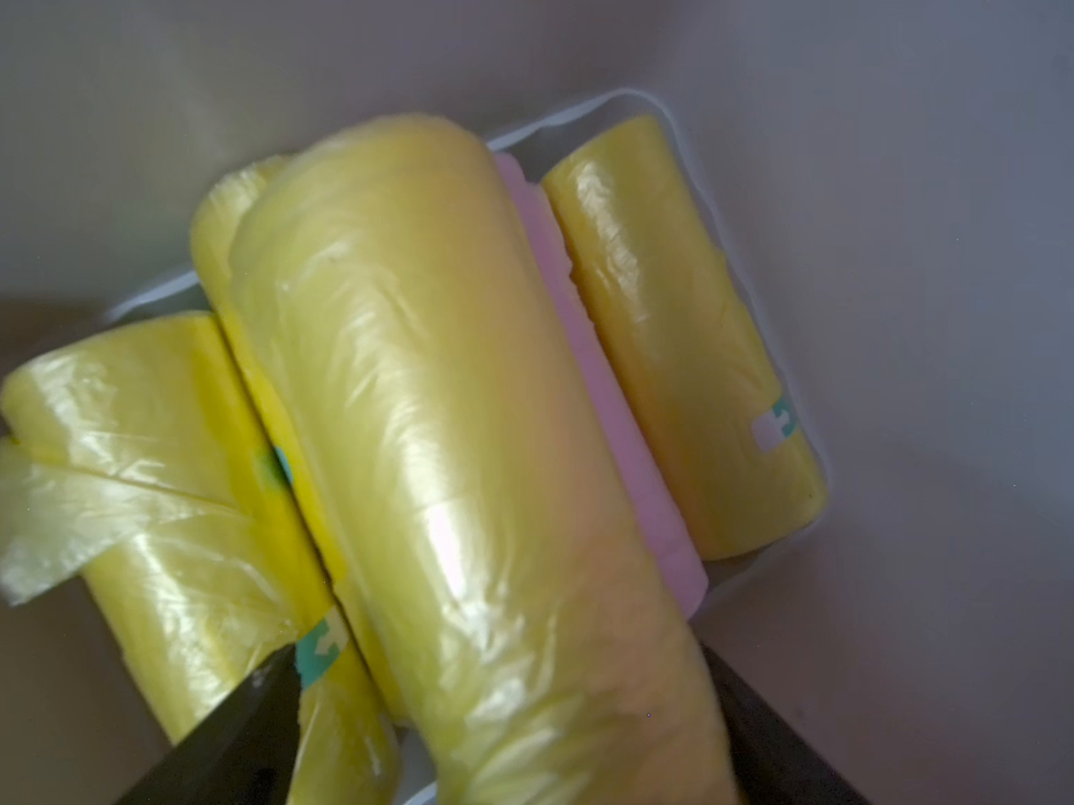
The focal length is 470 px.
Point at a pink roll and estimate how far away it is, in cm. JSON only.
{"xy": [662, 524], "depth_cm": 13.5}
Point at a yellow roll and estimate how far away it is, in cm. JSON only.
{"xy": [717, 419], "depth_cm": 14.1}
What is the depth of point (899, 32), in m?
0.121
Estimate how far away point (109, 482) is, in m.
0.105
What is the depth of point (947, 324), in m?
0.139
